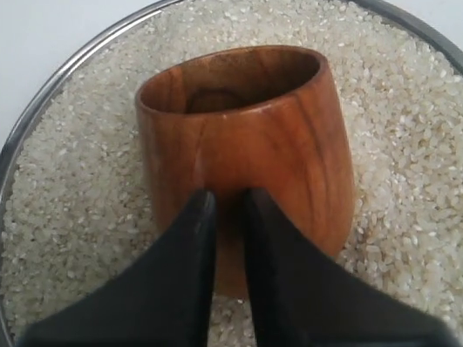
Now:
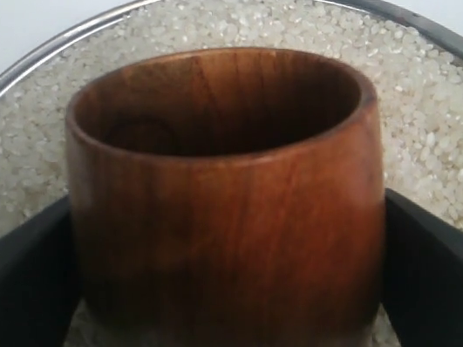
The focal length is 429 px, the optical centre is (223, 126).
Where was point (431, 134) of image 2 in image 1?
[366, 69]
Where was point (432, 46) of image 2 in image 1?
[367, 13]
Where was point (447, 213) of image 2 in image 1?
[380, 121]
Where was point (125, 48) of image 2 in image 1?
[152, 38]
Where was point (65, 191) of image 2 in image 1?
[122, 132]
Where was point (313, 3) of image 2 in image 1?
out of view
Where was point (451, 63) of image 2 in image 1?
[381, 22]
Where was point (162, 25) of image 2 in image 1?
[177, 20]
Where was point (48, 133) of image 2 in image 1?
[105, 99]
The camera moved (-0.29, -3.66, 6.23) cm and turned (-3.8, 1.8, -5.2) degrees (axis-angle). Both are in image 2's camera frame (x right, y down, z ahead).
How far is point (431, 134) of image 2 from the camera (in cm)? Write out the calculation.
Match in image 1: (366, 69)
Lens distortion: small
Corrected for the turn = (366, 69) rotated by (3.8, -1.8, 5.2) degrees = (358, 53)
Shift in y = 53 - 134 = -81 px
Pixels from centre = 53 - 126 = -73 px
Depth = (focal length * move down - pixels from centre * move ahead) / shift = (429 * (-3.66) - (-73) * 6.23) / (-81) = (-1570.14 - (-454.79)) / (-81) = -1115.35 / (-81) = 13.8 cm
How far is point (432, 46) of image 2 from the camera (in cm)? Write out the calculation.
Match in image 1: (367, 13)
Lens distortion: small
Corrected for the turn = (367, 13) rotated by (3.8, -1.8, 5.2) degrees = (366, -3)
Shift in x = 366 - 432 = -66 px
Pixels from centre = 366 - 223 = 143 px
Depth = (focal length * move right - pixels from centre * move ahead) / shift = (429 * (-0.29) - 143 * 6.23) / (-66) = (-124.41 - 890.89) / (-66) = -1015.3 / (-66) = 15.4 cm
